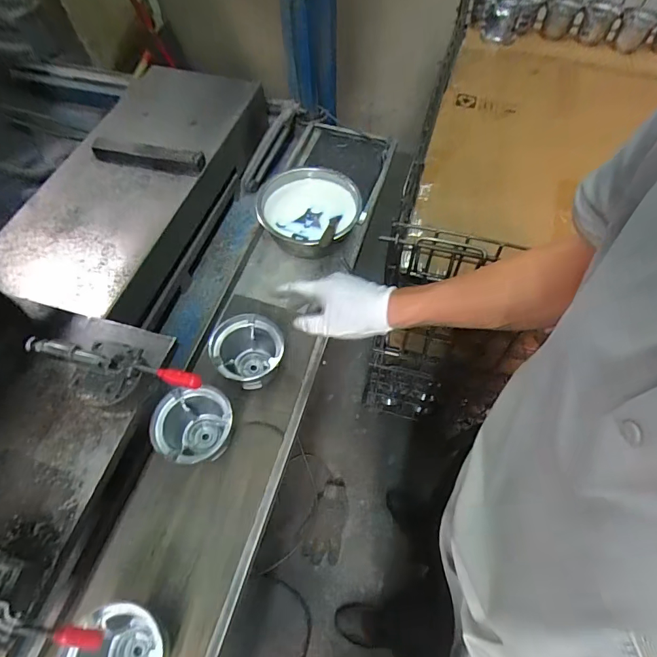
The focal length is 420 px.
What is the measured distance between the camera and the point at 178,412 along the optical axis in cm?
54.9

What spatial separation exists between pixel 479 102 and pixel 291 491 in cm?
111.1

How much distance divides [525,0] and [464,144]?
1.504 ft

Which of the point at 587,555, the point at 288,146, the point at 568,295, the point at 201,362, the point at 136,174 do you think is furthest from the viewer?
the point at 288,146

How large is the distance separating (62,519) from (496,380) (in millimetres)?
815

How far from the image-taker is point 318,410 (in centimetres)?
138.8

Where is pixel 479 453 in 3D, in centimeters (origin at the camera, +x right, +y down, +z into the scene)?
(15.2, 12.6, 41.8)

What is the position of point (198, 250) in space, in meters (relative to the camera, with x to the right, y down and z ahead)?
(-0.237, -0.143, 0.762)

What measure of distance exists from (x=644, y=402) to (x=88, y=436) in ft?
1.540

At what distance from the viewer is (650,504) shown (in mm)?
181

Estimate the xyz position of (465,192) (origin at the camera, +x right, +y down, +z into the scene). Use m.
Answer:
(0.291, -0.290, 0.886)

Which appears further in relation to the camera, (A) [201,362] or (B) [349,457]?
(B) [349,457]

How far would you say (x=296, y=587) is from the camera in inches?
44.76

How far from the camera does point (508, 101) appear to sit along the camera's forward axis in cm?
94.3

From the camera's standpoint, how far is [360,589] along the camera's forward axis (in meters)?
1.164

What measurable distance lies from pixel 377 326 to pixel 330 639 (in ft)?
3.366

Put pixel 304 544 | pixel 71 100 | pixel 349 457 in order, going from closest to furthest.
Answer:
pixel 71 100, pixel 304 544, pixel 349 457

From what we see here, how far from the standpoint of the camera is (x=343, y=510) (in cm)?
123.7

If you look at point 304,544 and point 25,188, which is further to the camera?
point 304,544

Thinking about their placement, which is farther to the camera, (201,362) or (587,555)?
(201,362)

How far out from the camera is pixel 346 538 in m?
1.210

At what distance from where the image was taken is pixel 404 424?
54.17 inches

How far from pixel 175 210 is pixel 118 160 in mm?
145
